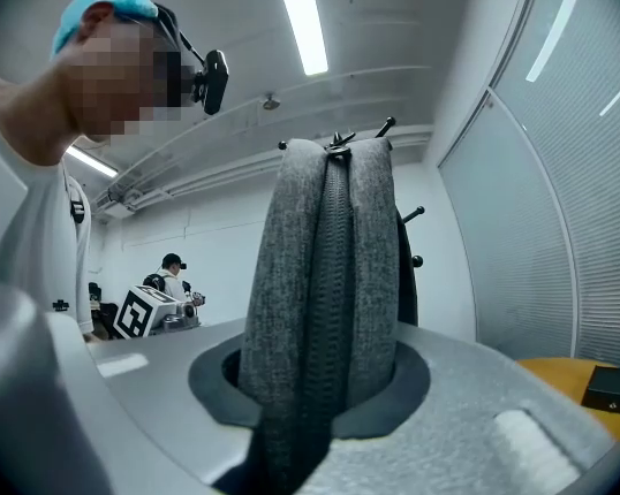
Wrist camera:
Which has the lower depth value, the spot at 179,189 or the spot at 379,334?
the spot at 379,334
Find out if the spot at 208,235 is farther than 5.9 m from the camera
nope
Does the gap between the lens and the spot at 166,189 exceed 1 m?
yep
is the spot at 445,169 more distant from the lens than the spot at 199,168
nope
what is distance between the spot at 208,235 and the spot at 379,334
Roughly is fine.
2.8 m
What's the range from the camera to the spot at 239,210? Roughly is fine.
2.3 m
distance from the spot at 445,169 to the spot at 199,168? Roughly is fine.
3.4 m
